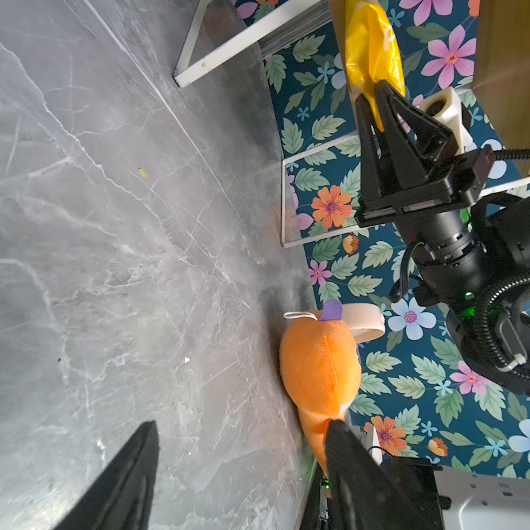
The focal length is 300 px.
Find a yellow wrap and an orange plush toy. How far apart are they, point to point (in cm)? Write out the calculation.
Yellow wrap: at (373, 56), depth ≈ 22.6 cm
Orange plush toy: at (320, 360), depth ≈ 32.7 cm
Difference in the image plane ≈ 24.7 cm
Depth difference = 32.7 − 22.6 = 10.1 cm
Total distance = √(difference in the image plane² + depth difference²) = √(24.7² + 10.1²) = 26.7 cm
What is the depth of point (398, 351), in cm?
64.8
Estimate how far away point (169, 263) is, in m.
0.235
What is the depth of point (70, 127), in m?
0.178
